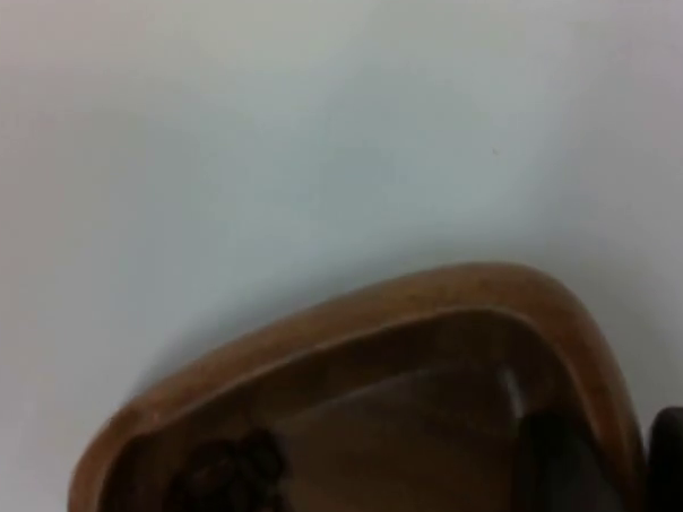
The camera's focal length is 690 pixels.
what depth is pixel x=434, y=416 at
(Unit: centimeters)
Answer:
12.5cm
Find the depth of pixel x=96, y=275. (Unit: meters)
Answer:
0.145m
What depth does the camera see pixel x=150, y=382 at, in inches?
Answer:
5.5in
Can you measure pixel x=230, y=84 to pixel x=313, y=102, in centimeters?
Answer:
1.9cm
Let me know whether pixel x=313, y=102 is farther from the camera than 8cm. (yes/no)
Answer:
yes
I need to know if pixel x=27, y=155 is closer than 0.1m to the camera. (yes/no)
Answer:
no
